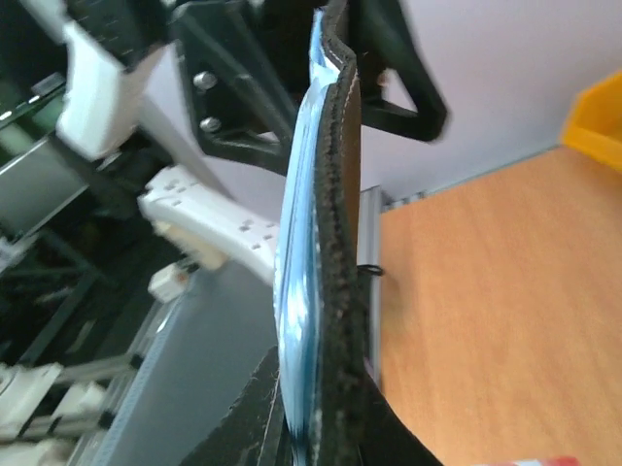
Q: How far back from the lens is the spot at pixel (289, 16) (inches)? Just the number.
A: 6.5
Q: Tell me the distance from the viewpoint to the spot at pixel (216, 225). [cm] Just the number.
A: 44.6
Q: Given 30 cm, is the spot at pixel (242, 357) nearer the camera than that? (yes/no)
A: no
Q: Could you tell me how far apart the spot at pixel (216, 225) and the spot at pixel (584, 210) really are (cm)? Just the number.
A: 44.5
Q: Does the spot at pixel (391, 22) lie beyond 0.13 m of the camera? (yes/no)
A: yes
